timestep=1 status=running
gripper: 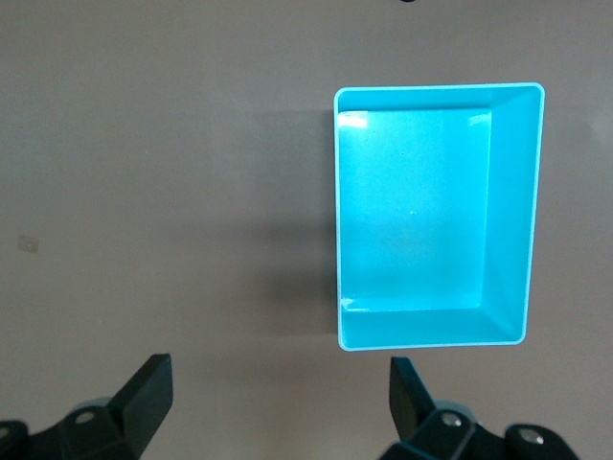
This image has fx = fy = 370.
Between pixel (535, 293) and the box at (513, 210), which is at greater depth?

pixel (535, 293)

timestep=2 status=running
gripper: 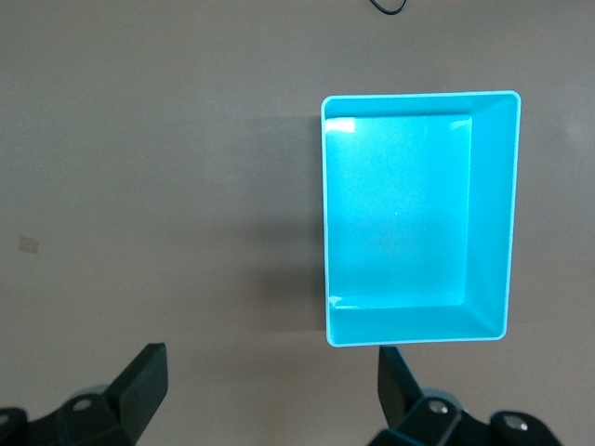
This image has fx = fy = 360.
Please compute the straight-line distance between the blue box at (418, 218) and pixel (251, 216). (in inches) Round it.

10 inches

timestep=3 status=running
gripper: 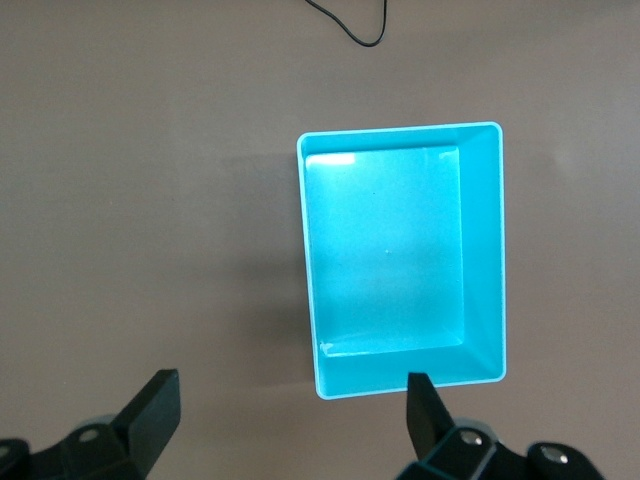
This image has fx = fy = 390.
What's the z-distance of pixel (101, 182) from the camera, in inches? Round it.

21 inches

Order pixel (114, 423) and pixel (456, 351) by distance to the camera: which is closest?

pixel (114, 423)

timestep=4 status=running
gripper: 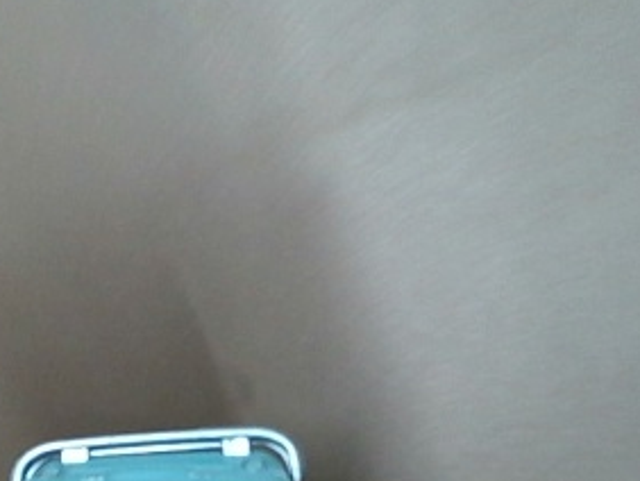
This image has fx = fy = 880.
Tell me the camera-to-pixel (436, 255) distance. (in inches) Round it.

7 inches

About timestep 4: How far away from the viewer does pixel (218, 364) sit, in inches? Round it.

7 inches

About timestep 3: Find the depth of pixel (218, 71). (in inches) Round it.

20 inches

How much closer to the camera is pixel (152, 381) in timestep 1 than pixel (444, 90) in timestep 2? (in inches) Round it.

15 inches

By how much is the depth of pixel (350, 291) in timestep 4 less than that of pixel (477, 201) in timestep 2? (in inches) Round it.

13 inches

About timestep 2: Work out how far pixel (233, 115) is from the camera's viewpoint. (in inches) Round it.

21 inches

